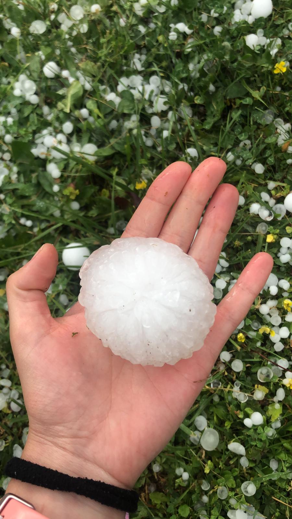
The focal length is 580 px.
Find the depth of the point at (138, 307). Give it in mm.

272 millimeters

Guess how far the black elastic hair tie is from the lens. Give it in mm.

273 millimeters

I want the one farther from the camera, the point at (277, 433) or the white ice ball at (147, 300).

The point at (277, 433)

i need the depth for the point at (268, 388)
Give it in mm.

347 millimeters

